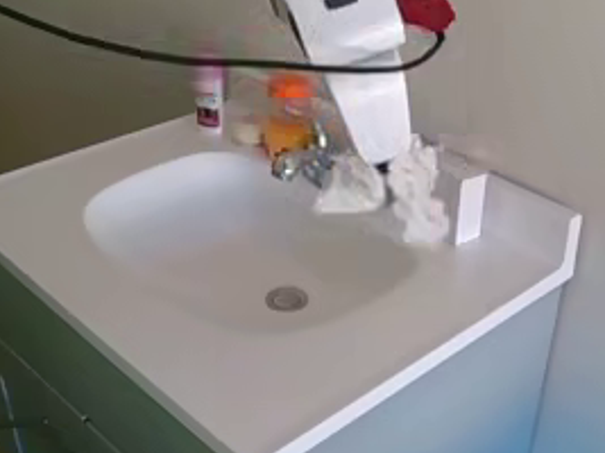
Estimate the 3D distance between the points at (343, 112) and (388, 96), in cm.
3.2
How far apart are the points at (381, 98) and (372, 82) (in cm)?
1.3
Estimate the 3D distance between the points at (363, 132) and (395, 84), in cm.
4.0
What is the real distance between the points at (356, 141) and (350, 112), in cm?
2.4
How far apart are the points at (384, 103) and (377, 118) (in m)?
0.012
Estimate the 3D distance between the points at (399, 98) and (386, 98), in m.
0.009
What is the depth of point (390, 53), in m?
0.580
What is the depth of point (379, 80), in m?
0.583
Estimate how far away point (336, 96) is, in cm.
58.5
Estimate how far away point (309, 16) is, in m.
0.571
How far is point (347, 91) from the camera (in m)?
0.584
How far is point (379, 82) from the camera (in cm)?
58.4
